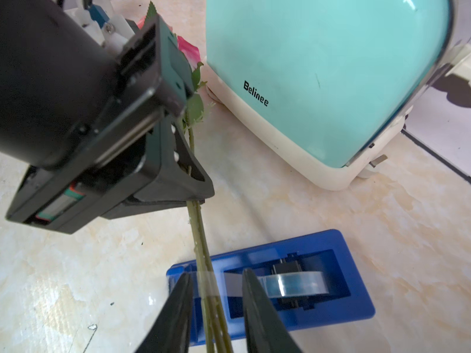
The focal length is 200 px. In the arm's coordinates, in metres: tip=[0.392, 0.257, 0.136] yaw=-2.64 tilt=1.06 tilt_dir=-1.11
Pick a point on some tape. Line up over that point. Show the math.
Tape: pixel (296, 284)
Spot straight below the gripper: (216, 286)
Error right in the image ~ 0.055 m
Error up in the image ~ 0.004 m
Image right, in the arm's axes = (cos(yaw), sin(yaw)) = (cos(-2.64), sin(-2.64)) = (-0.877, -0.481)
Image up, in the arm's axes = (-sin(yaw), cos(yaw)) = (0.481, -0.877)
Move = error right * image right + error up * image up = 0.055 * (-0.877, -0.481) + 0.004 * (0.481, -0.877) = (-0.046, -0.030) m
New position = tip + move = (0.392, 0.257) + (-0.046, -0.030) = (0.346, 0.227) m
Length of the move = sqrt((-0.046)**2 + (-0.030)**2) = 0.055 m
Lined up before moving (within 0.02 m)? 0.055 >= 0.02, so no
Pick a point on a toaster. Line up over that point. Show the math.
Toaster: pixel (323, 76)
Spot straight below the gripper: (216, 286)
Error right in the image ~ 0.091 m
Error up in the image ~ 0.152 m
Image right, in the arm's axes = (cos(yaw), sin(yaw)) = (cos(-2.64), sin(-2.64)) = (-0.877, -0.481)
Image up, in the arm's axes = (-sin(yaw), cos(yaw)) = (0.481, -0.877)
Move = error right * image right + error up * image up = 0.091 * (-0.877, -0.481) + 0.152 * (0.481, -0.877) = (-0.007, -0.177) m
New position = tip + move = (0.392, 0.257) + (-0.007, -0.177) = (0.385, 0.080) m
Length of the move = sqrt((-0.007)**2 + (-0.177)**2) = 0.177 m
Lined up before moving (within 0.02 m)? 0.177 >= 0.02, so no
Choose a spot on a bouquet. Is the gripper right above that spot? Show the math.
Bouquet: pixel (199, 238)
Spot straight below the gripper: (216, 286)
Error right in the image ~ -0.010 m
Error up in the image ~ 0.025 m
Image right, in the arm's axes = (cos(yaw), sin(yaw)) = (cos(-2.64), sin(-2.64)) = (-0.877, -0.481)
Image up, in the arm's axes = (-sin(yaw), cos(yaw)) = (0.481, -0.877)
Move = error right * image right + error up * image up = -0.010 * (-0.877, -0.481) + 0.025 * (0.481, -0.877) = (0.021, -0.017) m
New position = tip + move = (0.392, 0.257) + (0.021, -0.017) = (0.413, 0.240) m
Length of the move = sqrt(0.021**2 + (-0.017)**2) = 0.027 m
Lined up (within 0.02 m)? 0.027 >= 0.02, so no
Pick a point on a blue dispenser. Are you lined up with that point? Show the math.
Blue dispenser: pixel (354, 275)
Spot straight below the gripper: (216, 286)
Error right in the image ~ 0.108 m
Error up in the image ~ 0.012 m
Image right, in the arm's axes = (cos(yaw), sin(yaw)) = (cos(-2.64), sin(-2.64)) = (-0.877, -0.481)
Image up, in the arm's axes = (-sin(yaw), cos(yaw)) = (0.481, -0.877)
Move = error right * image right + error up * image up = 0.108 * (-0.877, -0.481) + 0.012 * (0.481, -0.877) = (-0.089, -0.062) m
New position = tip + move = (0.392, 0.257) + (-0.089, -0.062) = (0.303, 0.195) m
Length of the move = sqrt((-0.089)**2 + (-0.062)**2) = 0.108 m
Lined up (within 0.02 m)? 0.108 >= 0.02, so no
